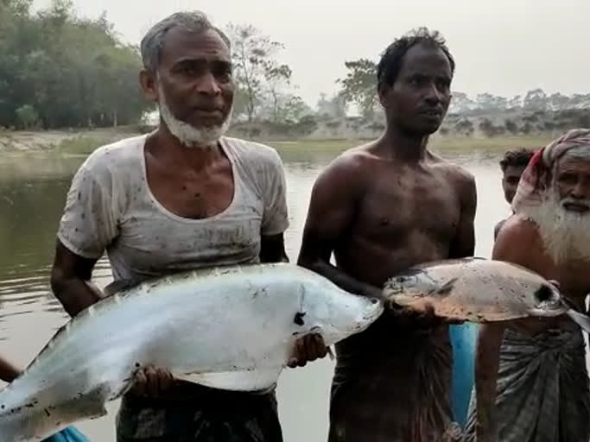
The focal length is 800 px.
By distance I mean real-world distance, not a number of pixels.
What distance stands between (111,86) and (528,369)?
45.0m

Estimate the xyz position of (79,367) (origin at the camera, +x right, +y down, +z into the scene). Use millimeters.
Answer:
(-548, 372, 2031)

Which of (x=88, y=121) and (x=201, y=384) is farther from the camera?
(x=88, y=121)

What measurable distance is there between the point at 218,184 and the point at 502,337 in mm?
1317

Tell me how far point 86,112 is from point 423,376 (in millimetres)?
43651

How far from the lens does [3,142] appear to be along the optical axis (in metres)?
35.8

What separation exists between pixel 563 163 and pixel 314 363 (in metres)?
4.34

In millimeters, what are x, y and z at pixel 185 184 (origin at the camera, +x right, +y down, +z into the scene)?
(-328, -110, 2396)

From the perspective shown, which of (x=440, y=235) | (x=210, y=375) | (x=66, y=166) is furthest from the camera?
(x=66, y=166)

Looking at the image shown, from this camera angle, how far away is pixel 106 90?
4538 centimetres

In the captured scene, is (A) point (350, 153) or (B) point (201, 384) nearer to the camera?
(B) point (201, 384)

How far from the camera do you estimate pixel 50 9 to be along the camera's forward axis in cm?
5330

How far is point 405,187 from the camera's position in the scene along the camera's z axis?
3047 millimetres

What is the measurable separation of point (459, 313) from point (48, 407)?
1.30 metres

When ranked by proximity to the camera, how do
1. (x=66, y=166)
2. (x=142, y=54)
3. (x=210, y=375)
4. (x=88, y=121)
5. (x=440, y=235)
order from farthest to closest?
(x=88, y=121) → (x=66, y=166) → (x=440, y=235) → (x=142, y=54) → (x=210, y=375)

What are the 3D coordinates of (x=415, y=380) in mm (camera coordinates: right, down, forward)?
(454, 603, 3048)

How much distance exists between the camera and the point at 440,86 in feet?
10.1

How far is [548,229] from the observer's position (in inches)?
120

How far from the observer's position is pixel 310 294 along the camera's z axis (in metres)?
2.14

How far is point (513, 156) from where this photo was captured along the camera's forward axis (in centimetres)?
497

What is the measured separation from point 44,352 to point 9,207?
17614 mm

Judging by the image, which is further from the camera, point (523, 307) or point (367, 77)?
point (367, 77)

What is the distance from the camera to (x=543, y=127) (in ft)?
110
